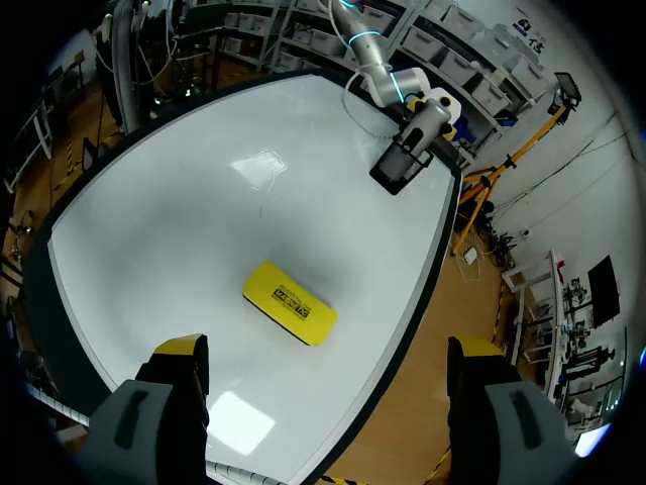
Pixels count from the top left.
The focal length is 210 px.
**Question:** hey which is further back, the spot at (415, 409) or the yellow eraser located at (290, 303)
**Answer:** the spot at (415, 409)

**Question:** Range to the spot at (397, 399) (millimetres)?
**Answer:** 981 millimetres

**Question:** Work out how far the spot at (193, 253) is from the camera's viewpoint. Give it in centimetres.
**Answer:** 23.4 centimetres

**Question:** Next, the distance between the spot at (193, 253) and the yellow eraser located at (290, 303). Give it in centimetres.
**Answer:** 14.2 centimetres

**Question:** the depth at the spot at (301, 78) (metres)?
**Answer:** 0.517 metres

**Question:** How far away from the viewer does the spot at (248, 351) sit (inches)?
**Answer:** 8.4 inches

